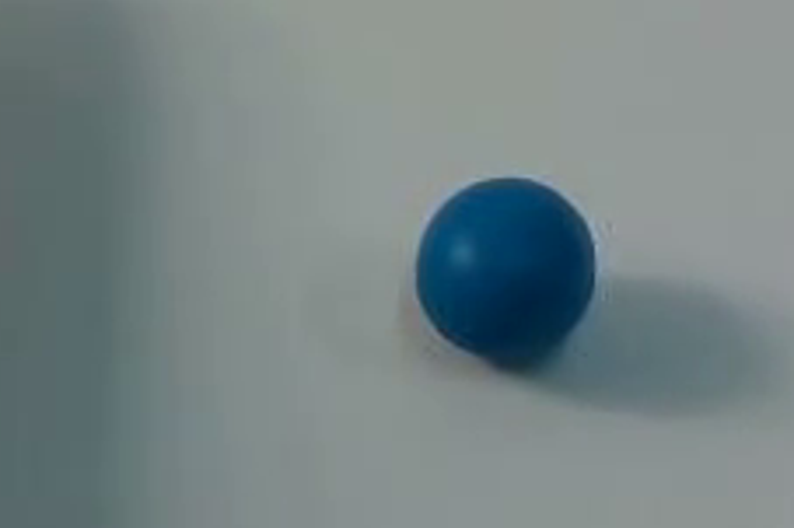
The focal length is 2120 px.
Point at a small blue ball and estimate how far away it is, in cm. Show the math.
Location: (508, 264)
Edges: (466, 352), (549, 187)
Span in pixels = √((549 − 466)² + (352 − 187)²) = 185 px
Physical span ≈ 4.4 cm
Depth = focal length × physical span ÷ span in pixels = 2120 × 4.4 ÷ 185 = 50.4 cm
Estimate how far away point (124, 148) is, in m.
0.58
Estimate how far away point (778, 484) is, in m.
0.50
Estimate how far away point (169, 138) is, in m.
0.58
